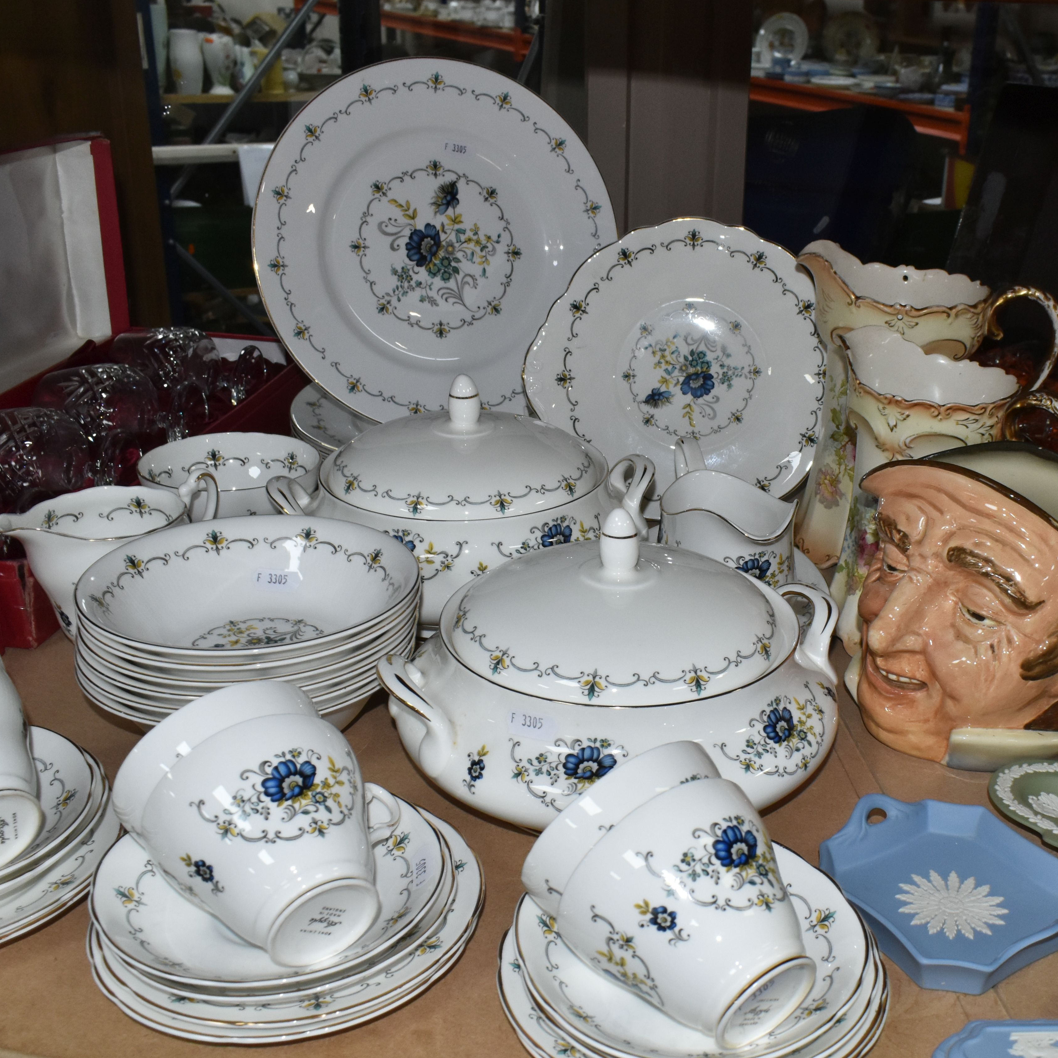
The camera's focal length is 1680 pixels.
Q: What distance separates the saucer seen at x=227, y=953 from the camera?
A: 75.2 cm
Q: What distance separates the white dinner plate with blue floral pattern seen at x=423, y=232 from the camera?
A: 117.5 cm
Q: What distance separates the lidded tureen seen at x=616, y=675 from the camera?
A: 79.3 cm
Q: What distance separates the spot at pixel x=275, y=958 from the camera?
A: 72.6 cm
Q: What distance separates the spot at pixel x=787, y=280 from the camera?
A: 113.9 cm
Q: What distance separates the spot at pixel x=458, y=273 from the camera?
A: 119.0 cm
